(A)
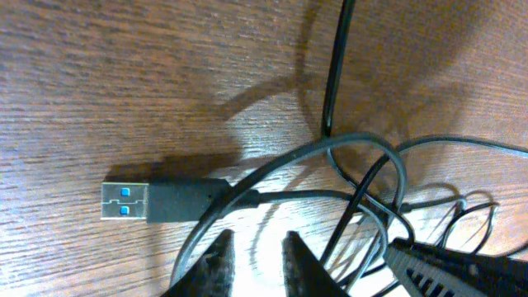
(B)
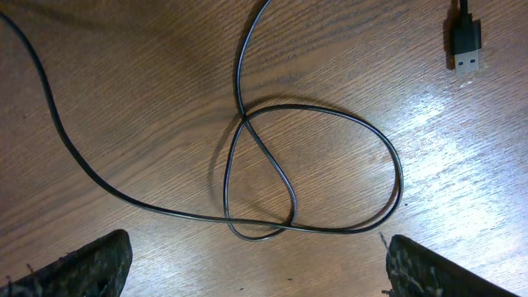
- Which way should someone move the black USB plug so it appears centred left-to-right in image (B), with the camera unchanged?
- left
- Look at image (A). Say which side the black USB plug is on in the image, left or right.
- left
